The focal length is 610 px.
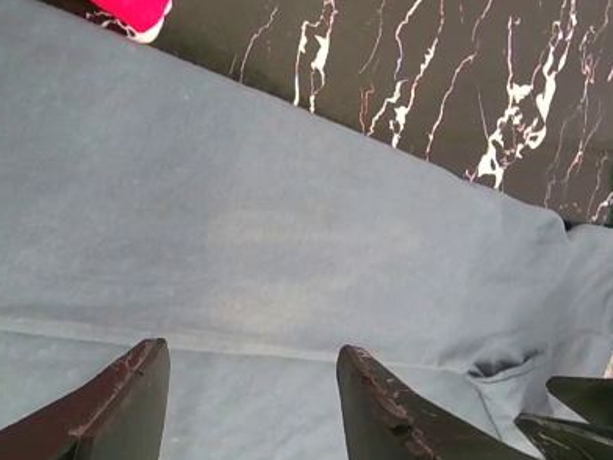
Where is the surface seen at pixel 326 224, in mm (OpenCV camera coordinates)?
(10, -2, 328)

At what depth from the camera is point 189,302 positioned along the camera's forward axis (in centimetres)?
28.3

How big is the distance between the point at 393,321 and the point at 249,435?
0.376ft

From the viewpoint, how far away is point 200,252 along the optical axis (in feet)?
0.93

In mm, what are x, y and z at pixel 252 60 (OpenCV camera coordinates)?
(-25, -77, 282)

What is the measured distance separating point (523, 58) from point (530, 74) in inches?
0.58

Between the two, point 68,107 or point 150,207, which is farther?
point 150,207

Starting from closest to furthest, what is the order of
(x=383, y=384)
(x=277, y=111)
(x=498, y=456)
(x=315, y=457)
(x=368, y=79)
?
(x=498, y=456), (x=383, y=384), (x=277, y=111), (x=368, y=79), (x=315, y=457)

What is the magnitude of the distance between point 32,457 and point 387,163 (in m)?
0.29

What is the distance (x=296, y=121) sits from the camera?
30.3 cm

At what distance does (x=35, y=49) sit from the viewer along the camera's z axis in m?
0.22

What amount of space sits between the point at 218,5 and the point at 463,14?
6.39 inches

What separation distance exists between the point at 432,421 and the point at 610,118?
46.3 cm

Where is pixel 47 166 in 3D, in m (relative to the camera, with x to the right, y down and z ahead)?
(-0.101, -0.025, 0.232)

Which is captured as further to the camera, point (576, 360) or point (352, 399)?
point (576, 360)

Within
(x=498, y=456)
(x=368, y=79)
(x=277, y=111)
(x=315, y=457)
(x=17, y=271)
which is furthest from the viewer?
(x=315, y=457)

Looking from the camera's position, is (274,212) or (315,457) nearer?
(274,212)

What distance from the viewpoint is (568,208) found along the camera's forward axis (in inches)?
18.81

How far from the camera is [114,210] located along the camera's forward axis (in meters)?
0.25

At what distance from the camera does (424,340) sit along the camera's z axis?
39.9 centimetres

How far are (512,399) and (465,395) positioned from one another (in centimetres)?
5.6

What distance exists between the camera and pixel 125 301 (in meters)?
0.26

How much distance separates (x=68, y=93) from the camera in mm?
233
